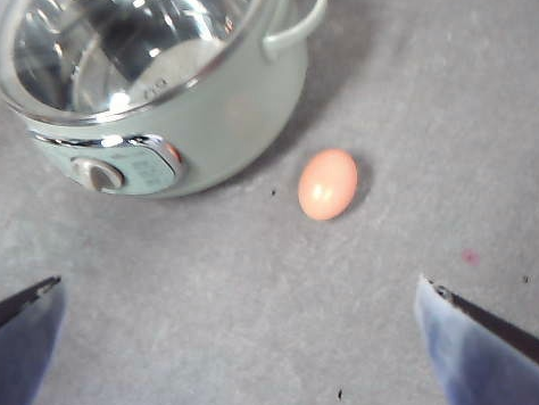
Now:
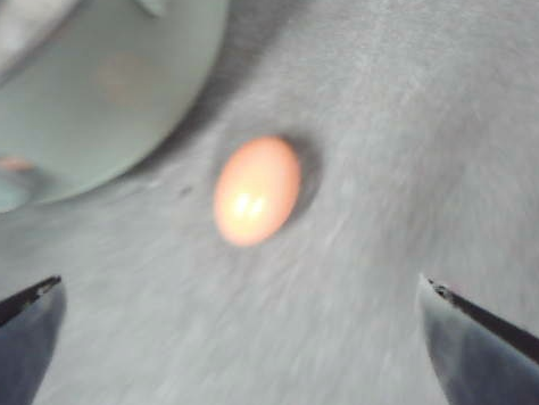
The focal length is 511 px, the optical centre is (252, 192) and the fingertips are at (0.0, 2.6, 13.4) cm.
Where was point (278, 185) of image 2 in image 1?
[343, 178]
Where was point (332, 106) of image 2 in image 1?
[379, 135]
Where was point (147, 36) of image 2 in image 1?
[263, 77]
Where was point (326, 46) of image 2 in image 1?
[374, 97]
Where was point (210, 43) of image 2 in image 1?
[296, 92]
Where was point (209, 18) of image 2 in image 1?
[297, 73]
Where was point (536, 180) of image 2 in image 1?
[526, 178]
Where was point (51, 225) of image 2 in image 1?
[178, 217]
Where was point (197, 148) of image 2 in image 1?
[281, 164]
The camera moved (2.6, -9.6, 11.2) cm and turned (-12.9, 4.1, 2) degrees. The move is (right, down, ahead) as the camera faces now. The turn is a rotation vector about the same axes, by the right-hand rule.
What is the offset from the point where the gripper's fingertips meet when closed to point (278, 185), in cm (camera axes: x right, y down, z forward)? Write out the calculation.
In image 1: (343, 178)
Lens distortion: small
With the camera's turn undone = (343, 178) rotated by (12.9, -4.1, -2) degrees = (305, 58)
Parallax in y = 58 - 185 = -127 px
Pixels from centre = 58 - 192 = -134 px
Depth = (focal length * move down - pixels from centre * move ahead) / parallax = (511 * (-9.6) - (-134) * 11.2) / (-127) = (-4905.6 - (-1500.8)) / (-127) = -3404.8 / (-127) = 26.8 cm
Right of the camera = (x - centre x) * depth / focal length = (278 - 252) * 26.8 / 511 = 1.4 cm
Down from the camera = (y - centre y) * depth / focal length = (185 - 192) * 26.8 / 511 = -0.4 cm
Offset = (right, down, depth) - fingertips = (1.4, -0.4, 26.8) - (0.0, 2.6, 13.4) = (1.4, -3.0, 13.4) cm
If I closed now, would that point be between the fingertips? no
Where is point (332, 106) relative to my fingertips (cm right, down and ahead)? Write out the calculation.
In image 1: (379, 135)
Lens distortion: small
With the camera's turn undone = (379, 135) rotated by (12.9, -4.1, -2) degrees = (342, 11)
Parallax in y = 11 - 106 = -95 px
Pixels from centre = 11 - 192 = -181 px
Depth = (focal length * move down - pixels from centre * move ahead) / parallax = (511 * (-9.6) - (-181) * 11.2) / (-95) = (-4905.6 - (-2027.2)) / (-95) = -2878.4 / (-95) = 30.3 cm
Right of the camera = (x - centre x) * depth / focal length = (332 - 252) * 30.3 / 511 = 4.7 cm
Down from the camera = (y - centre y) * depth / focal length = (106 - 192) * 30.3 / 511 = -5.1 cm
Offset = (right, down, depth) - fingertips = (4.7, -5.1, 30.3) - (0.0, 2.6, 13.4) = (4.7, -7.7, 16.9) cm
If I closed now, would that point be between the fingertips? no
